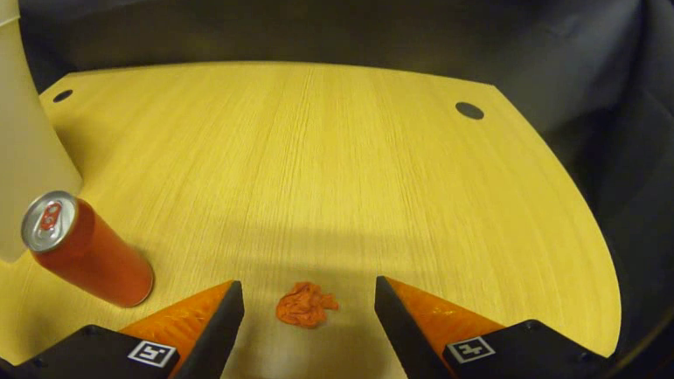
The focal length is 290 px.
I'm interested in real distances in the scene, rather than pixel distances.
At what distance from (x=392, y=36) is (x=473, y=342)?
20.98 inches

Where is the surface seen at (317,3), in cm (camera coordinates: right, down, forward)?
(-2.5, -35.5, 38.0)

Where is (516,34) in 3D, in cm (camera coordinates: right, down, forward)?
(38.5, -34.1, 40.7)

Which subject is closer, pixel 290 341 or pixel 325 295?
pixel 290 341

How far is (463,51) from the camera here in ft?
1.526

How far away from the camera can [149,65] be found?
18.16 inches

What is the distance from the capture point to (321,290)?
219 mm

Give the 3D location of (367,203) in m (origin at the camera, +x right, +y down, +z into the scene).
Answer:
(0.032, 0.017, 0.290)

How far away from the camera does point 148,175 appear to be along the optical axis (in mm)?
277

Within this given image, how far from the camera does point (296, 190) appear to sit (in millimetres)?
292

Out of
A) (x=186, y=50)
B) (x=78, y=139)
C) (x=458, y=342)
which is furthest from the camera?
(x=186, y=50)

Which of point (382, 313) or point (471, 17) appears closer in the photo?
point (382, 313)

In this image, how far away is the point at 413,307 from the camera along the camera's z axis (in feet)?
0.398

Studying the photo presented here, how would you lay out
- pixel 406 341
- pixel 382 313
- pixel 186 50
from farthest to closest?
pixel 186 50 > pixel 382 313 > pixel 406 341

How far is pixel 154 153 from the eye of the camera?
0.993 ft

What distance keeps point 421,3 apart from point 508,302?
51.8cm

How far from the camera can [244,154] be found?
12.61 inches

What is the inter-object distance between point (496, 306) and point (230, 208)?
285 mm

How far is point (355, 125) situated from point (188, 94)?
28.8 centimetres

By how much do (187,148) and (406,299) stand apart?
31.5 centimetres

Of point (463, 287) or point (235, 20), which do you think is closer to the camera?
point (463, 287)

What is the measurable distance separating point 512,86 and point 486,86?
68mm

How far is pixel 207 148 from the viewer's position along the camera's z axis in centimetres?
32.0
